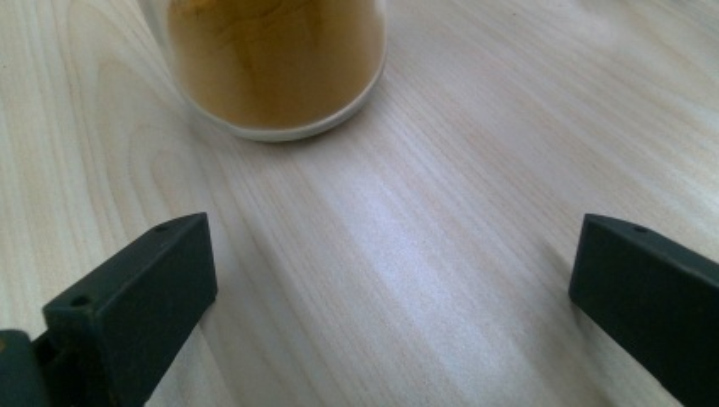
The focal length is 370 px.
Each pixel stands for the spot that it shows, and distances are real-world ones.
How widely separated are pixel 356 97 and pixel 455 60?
0.167ft

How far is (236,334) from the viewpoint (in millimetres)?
107

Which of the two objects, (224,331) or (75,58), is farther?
(75,58)

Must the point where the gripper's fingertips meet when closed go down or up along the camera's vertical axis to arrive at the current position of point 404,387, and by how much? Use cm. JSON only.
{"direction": "down", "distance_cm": 4.4}

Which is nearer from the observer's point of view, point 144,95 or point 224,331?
point 224,331

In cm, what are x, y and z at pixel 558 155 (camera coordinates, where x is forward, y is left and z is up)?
(13.3, -7.3, 1.7)

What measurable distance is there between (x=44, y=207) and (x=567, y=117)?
192mm

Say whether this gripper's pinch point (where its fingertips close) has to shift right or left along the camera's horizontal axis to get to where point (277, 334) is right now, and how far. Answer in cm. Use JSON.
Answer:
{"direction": "left", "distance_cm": 3.3}

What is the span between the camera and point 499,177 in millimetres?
130

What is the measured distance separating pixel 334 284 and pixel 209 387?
44 mm

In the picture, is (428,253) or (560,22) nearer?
(428,253)

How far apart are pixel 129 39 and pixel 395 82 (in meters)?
0.121

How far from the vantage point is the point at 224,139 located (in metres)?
0.140

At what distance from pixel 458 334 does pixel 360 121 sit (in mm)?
84

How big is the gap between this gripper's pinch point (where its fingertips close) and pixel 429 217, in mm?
19

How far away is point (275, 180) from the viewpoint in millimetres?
131

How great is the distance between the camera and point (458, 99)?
0.147 meters

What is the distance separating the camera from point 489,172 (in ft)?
0.431

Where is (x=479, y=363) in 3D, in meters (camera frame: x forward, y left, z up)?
(0.103, -0.034, -0.045)

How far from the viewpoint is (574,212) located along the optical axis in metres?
0.124

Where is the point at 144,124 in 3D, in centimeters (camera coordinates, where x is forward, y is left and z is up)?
(14.3, 8.4, 3.1)

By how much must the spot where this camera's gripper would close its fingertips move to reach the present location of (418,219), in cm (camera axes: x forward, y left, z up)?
(1.2, -1.1, 0.1)

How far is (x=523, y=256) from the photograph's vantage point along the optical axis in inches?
4.63

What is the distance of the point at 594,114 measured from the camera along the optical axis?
0.140m
